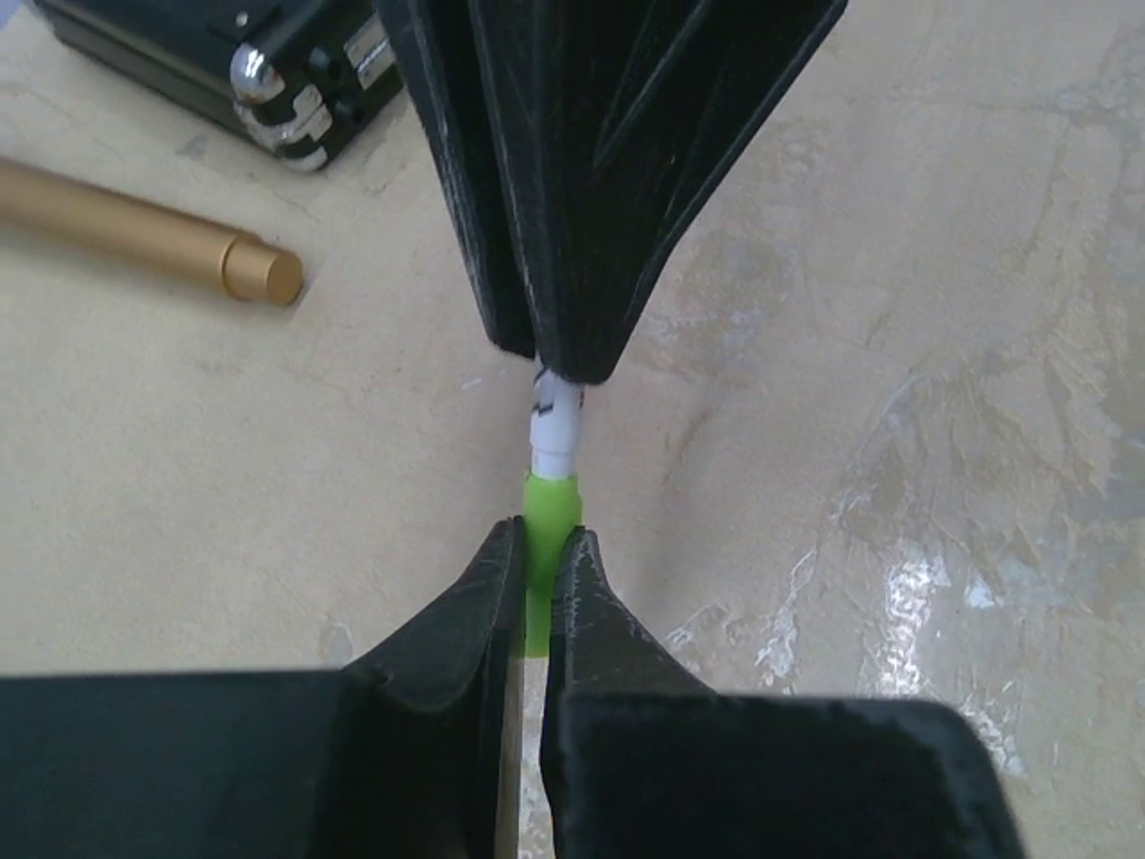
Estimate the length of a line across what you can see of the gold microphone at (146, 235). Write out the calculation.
Real size: about 2.7 cm
Opposite edges: (138, 262), (157, 204)
Size in the image = sqrt((157 - 138)^2 + (262 - 204)^2) = 61 px
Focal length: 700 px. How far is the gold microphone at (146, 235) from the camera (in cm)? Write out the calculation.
Depth = focal length * real size / size in the image = 700 * 2.7 / 61 = 31.0 cm
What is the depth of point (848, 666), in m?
0.23
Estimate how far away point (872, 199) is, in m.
0.30
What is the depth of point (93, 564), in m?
0.27
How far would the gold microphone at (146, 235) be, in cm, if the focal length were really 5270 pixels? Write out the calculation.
Depth = focal length * real size / size in the image = 5270 * 2.7 / 61 = 233.3 cm
